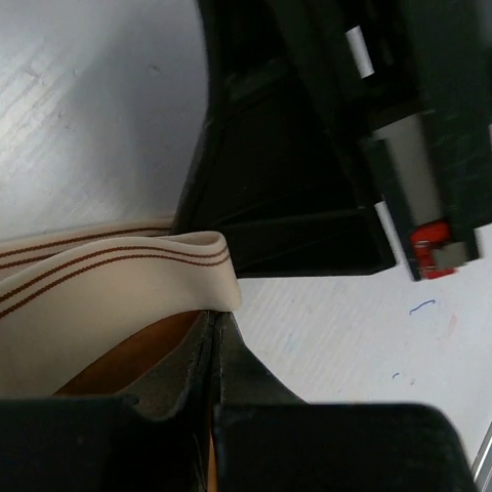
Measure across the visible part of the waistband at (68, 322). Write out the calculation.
Actual size ≈ 4.9 cm
Edges: (56, 232), (76, 373)
Size in the image = sqrt((76 - 56)^2 + (373 - 232)^2) = 142 px
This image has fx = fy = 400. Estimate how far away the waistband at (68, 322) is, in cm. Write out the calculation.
Distance = focal length * actual size / size in the image = 400 * 4.9 / 142 = 13.8 cm
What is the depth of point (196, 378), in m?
0.09
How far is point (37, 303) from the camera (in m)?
0.13
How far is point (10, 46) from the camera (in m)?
0.12
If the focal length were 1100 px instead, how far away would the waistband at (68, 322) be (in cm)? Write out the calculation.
Distance = focal length * actual size / size in the image = 1100 * 4.9 / 142 = 38.0 cm
